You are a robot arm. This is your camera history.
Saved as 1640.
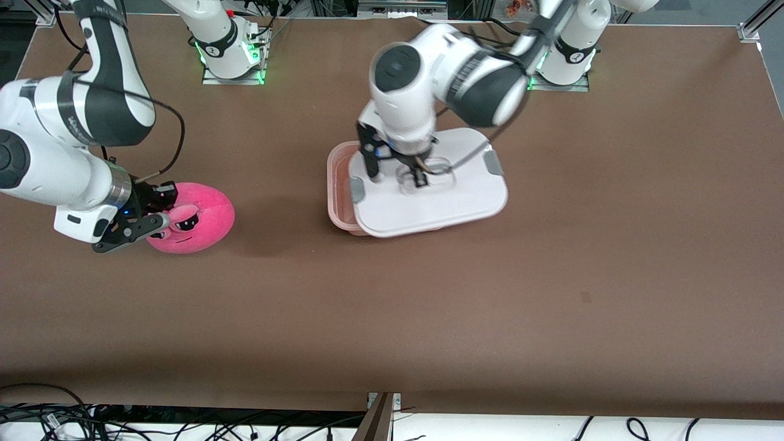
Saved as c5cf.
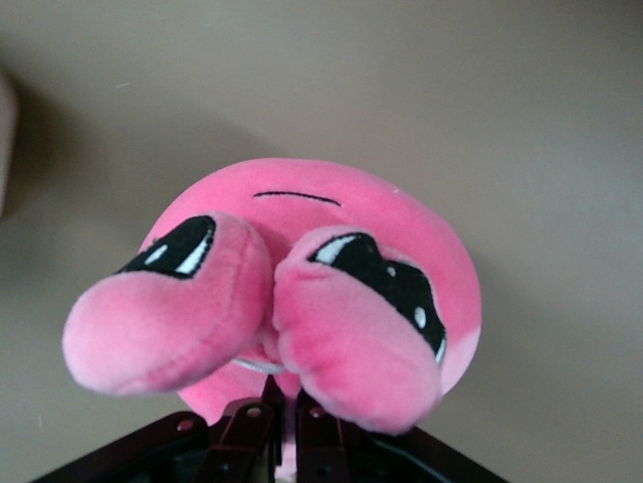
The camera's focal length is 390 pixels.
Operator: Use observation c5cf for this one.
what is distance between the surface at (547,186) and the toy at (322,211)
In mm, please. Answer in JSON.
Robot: {"estimate_mm": 330}
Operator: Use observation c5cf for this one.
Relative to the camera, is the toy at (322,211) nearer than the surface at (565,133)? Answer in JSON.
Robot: {"estimate": true}
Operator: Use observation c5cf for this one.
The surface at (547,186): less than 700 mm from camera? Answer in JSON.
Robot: {"estimate": true}
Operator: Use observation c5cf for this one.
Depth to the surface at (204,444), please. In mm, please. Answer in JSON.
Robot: {"estimate_mm": 108}
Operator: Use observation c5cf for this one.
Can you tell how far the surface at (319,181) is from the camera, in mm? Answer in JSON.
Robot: {"estimate_mm": 155}
